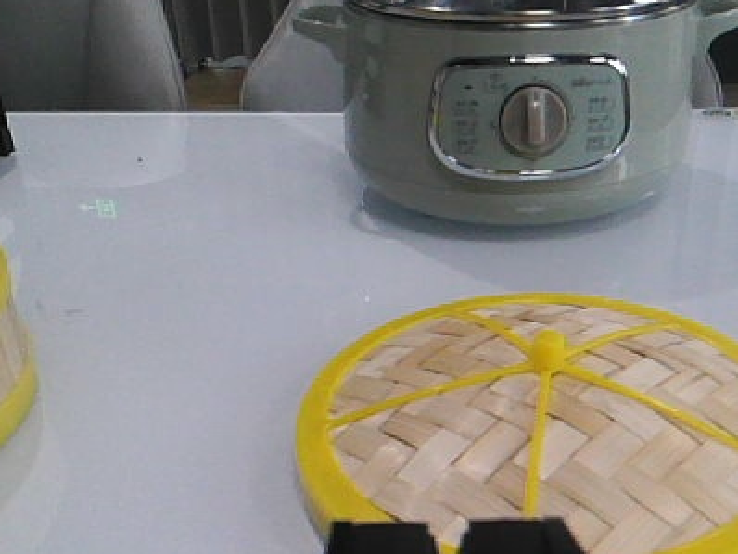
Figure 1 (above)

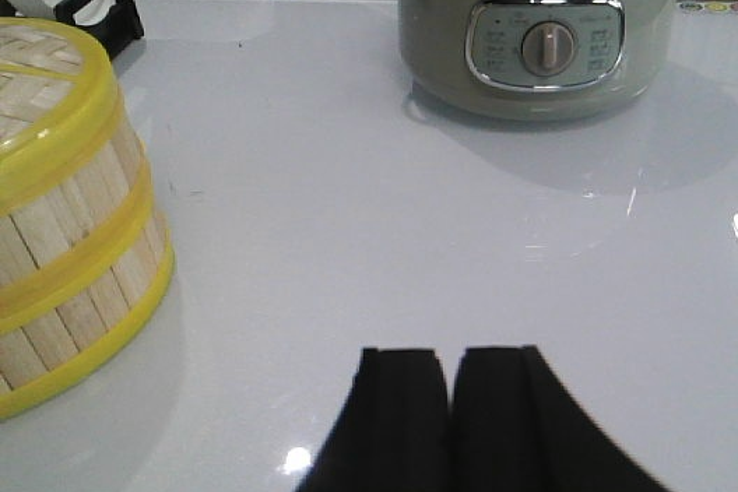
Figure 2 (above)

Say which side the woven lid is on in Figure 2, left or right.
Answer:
Left
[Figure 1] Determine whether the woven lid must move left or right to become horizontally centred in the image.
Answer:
Left
